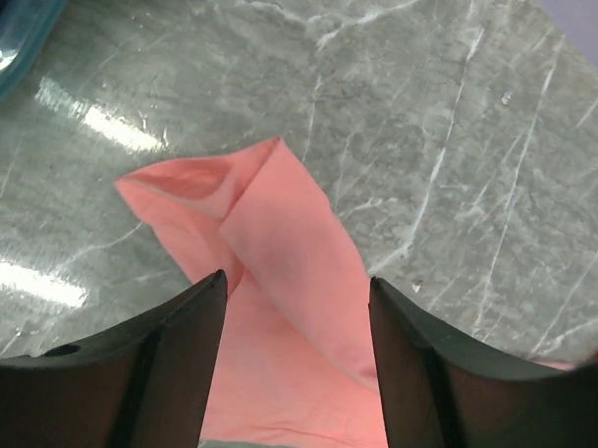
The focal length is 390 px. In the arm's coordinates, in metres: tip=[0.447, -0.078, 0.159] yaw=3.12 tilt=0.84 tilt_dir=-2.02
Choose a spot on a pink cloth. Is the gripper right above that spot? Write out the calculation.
Pink cloth: pixel (247, 213)
Spot straight below the gripper: (224, 239)
Gap right in the picture ≈ 0.017 m
Gap up in the picture ≈ 0.017 m
Picture right, in the arm's axes = (cos(yaw), sin(yaw)) = (cos(3.12), sin(3.12)) = (-1.000, 0.022)
Picture up, in the arm's axes = (-sin(yaw), cos(yaw)) = (-0.022, -1.000)
Move = gap right · picture right + gap up · picture up = 0.017 · (-1.000, 0.022) + 0.017 · (-0.022, -1.000) = (-0.017, -0.017) m
Target = tip + move = (0.447, -0.078) + (-0.017, -0.017) = (0.430, -0.095) m
Length of the move = √((-0.017)² + (-0.017)²) = 0.024 m
Lined up (within 0.02 m)? 0.024 ≥ 0.02, so no
